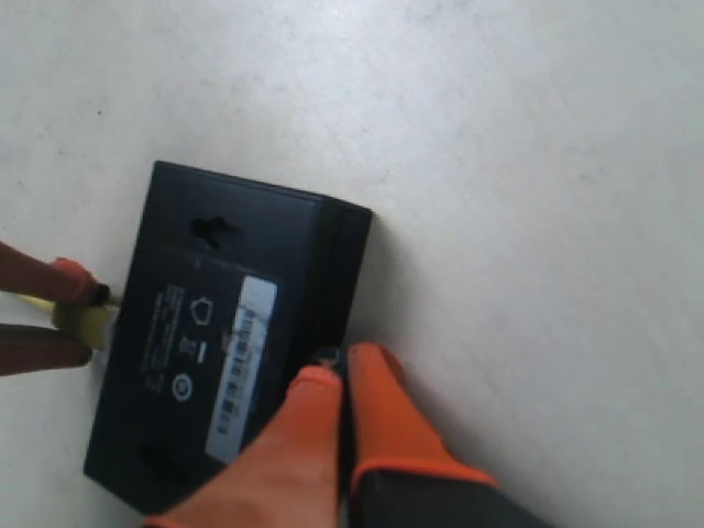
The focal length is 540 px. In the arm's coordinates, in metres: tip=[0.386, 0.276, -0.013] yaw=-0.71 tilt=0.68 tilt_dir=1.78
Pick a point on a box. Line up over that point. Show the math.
Box: at (209, 329)
Spot straight below the gripper: (362, 379)
Error right in the picture ≈ -0.022 m
Error up in the picture ≈ 0.012 m
Picture right, in the arm's axes = (cos(yaw), sin(yaw)) = (cos(-0.71), sin(-0.71)) = (0.758, -0.652)
Picture up, in the arm's axes = (-sin(yaw), cos(yaw)) = (0.652, 0.758)
Move = error right × picture right + error up × picture up = -0.022 × (0.758, -0.652) + 0.012 × (0.652, 0.758) = (-0.009, 0.023) m
Goal = tip + move = (0.386, 0.276) + (-0.009, 0.023) = (0.377, 0.299) m
Length of the move = √((-0.009)² + 0.023²) = 0.025 m
Lined up before the move (within 0.02 m)? 0.025 ≥ 0.02, so no
